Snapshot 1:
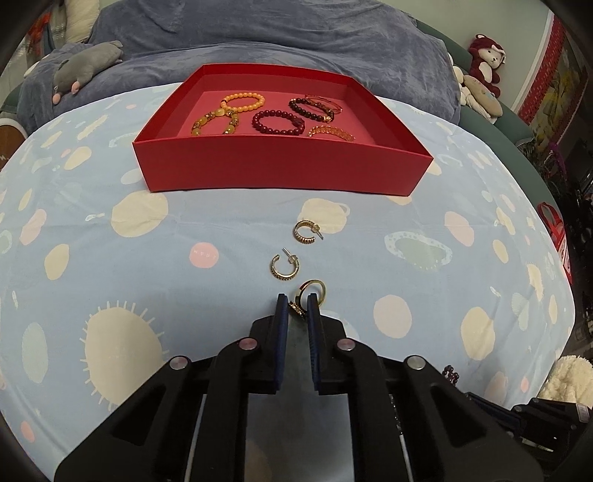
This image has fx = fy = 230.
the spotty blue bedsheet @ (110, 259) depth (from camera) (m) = 0.120
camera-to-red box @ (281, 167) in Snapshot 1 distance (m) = 0.159
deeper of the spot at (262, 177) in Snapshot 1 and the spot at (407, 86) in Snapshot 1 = spot at (407, 86) in Snapshot 1
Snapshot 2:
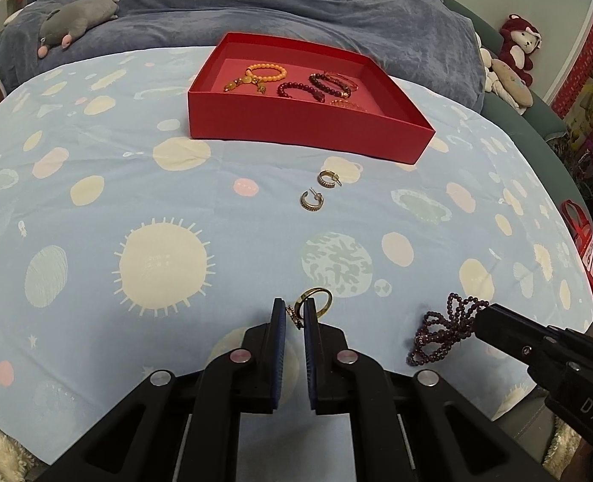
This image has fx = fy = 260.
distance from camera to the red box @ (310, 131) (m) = 0.223
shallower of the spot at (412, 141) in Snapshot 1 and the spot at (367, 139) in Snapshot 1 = spot at (412, 141) in Snapshot 1
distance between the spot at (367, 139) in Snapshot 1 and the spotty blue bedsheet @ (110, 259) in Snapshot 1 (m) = 0.296
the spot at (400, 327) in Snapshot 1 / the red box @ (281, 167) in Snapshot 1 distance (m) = 0.138
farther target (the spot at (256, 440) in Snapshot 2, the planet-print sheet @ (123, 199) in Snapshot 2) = planet-print sheet @ (123, 199) in Snapshot 2
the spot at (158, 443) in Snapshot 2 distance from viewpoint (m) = 0.043
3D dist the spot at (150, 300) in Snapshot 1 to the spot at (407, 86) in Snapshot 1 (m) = 1.152
